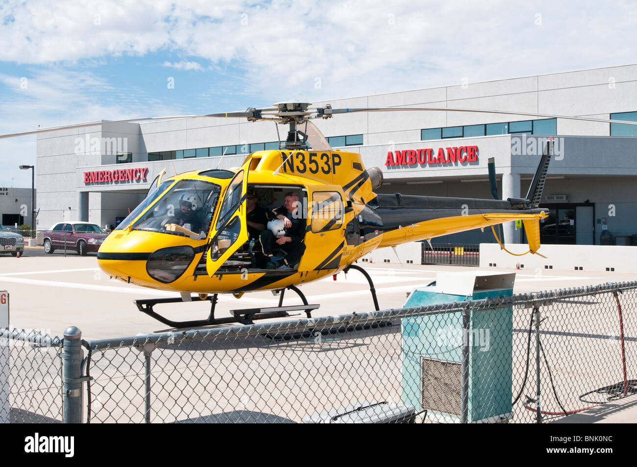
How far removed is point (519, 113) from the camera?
400 inches

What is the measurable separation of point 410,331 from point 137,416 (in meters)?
2.77

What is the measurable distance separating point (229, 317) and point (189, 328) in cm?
94

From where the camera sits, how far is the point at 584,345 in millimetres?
9344

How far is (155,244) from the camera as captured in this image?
8.12 metres

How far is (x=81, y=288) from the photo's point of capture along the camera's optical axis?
53.7 ft

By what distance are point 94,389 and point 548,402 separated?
4933 millimetres

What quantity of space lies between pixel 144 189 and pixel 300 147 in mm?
33041

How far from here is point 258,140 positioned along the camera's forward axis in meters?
39.6

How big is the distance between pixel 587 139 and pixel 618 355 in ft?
70.4

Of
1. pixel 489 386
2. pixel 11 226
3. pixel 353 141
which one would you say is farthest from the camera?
pixel 11 226

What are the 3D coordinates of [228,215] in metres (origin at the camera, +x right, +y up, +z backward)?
(-1.30, 0.26, -8.60)

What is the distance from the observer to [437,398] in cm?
527

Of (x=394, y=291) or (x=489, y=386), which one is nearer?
(x=489, y=386)

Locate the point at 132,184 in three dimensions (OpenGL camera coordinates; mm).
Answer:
(-12492, 3292, -39844)

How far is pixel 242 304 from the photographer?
44.2 ft

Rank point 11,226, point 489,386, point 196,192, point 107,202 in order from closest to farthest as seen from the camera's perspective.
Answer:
1. point 489,386
2. point 196,192
3. point 107,202
4. point 11,226

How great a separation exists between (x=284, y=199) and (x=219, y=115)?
1.69 meters

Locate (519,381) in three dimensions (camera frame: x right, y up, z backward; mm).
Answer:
(2369, -1743, -6984)

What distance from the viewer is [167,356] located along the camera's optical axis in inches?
333

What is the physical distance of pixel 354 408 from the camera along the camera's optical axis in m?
4.53

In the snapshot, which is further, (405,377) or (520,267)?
(520,267)

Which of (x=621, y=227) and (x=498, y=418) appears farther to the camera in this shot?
(x=621, y=227)
